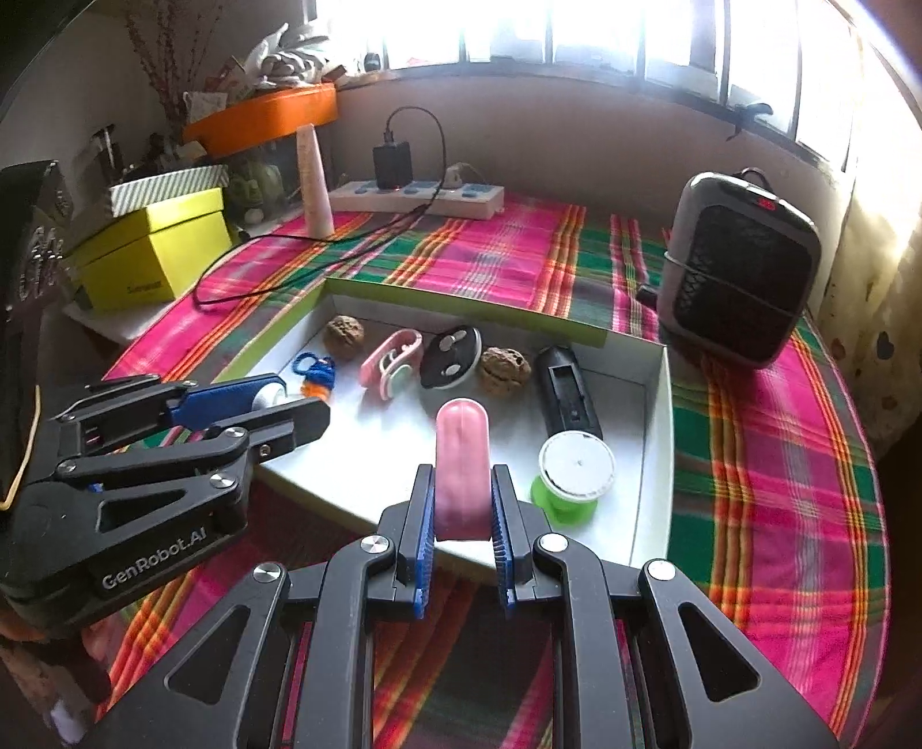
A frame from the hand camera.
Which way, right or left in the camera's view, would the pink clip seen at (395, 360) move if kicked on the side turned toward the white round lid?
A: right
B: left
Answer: B
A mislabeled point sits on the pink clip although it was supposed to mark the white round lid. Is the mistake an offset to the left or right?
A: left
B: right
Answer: A
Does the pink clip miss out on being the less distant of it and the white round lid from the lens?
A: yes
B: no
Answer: A
